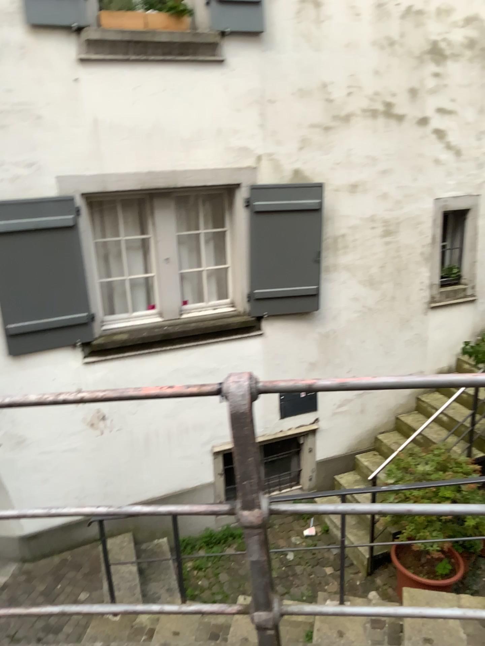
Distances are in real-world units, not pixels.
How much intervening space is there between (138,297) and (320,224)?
1.81 m

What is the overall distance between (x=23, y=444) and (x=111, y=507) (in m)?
3.56

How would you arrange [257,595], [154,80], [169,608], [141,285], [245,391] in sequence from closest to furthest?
[245,391] → [257,595] → [169,608] → [154,80] → [141,285]

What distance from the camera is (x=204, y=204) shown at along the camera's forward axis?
15.9 ft

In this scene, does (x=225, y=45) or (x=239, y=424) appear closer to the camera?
(x=239, y=424)

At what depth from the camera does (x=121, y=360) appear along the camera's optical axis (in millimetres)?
4672

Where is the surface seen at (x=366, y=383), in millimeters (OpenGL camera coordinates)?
(270, -137, -1177)

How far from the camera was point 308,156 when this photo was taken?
15.9ft

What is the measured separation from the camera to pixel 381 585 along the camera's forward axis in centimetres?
362

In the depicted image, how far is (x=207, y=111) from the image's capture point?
441cm

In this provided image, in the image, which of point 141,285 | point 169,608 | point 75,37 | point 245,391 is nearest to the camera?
point 245,391

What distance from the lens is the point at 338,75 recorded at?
4773mm

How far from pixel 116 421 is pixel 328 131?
10.5ft

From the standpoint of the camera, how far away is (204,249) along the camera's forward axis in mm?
4902

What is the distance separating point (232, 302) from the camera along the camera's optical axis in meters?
4.98

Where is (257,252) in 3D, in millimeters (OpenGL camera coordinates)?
(128, 622, -4840)

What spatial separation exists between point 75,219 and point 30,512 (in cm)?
313

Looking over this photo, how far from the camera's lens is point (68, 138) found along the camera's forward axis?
406 cm

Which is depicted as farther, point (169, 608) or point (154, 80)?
point (154, 80)

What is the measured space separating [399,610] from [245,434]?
0.75m

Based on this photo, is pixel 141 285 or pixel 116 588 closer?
pixel 116 588

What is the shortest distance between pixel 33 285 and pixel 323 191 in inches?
105

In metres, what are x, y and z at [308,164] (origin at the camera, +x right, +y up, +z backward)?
(0.59, 1.43, -4.86)
